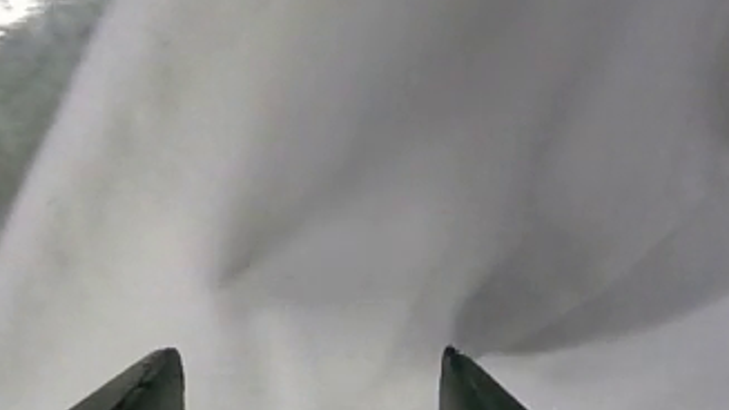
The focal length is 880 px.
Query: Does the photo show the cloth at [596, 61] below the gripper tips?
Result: no
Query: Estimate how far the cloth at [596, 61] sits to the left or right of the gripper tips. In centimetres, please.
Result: 4.6 right
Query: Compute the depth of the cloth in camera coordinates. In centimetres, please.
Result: 13.9
